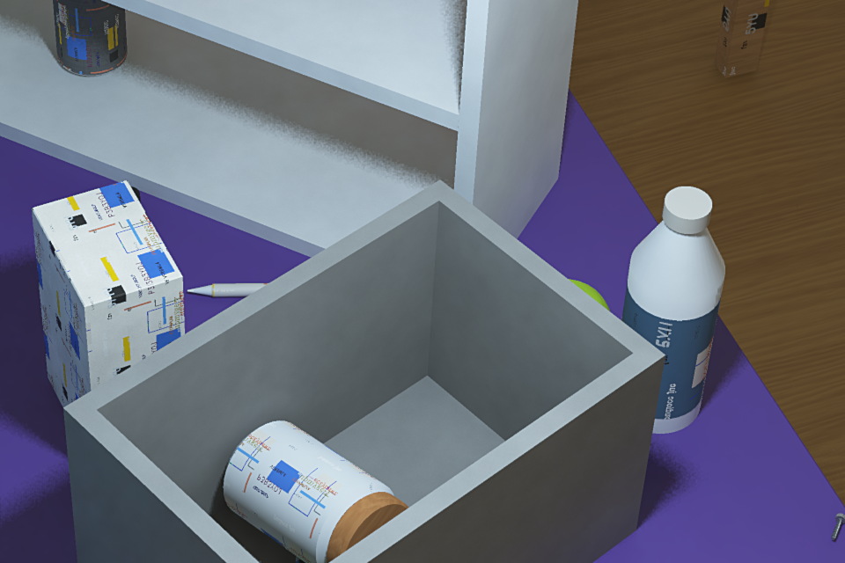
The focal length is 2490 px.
What's the camera depth reading for the surface at (651, 484) in metres? Digits only.

1.65

Report the depth value at the box at (102, 288). Give it in metres. Digits only.

1.53

Measure how far the surface at (512, 524) and the bottle at (678, 302) are from each other. Give it in metres. Digits only.

0.20

Quick one: depth of the bottle at (678, 302) in metres? Digits only.

1.59

depth from camera for the jar at (304, 493)
Give it in metres. Digits only.

1.53

Give me the direct distance from the jar at (304, 493) to the box at (102, 288). Give it in metres. Digits only.

0.18

Find the real distance, not the image one, between the surface at (651, 484) and the surface at (807, 508). Give it in metres. Digits only.

0.10

What distance is there between the surface at (797, 142) and the surface at (82, 201) in metres? Digits only.

1.65

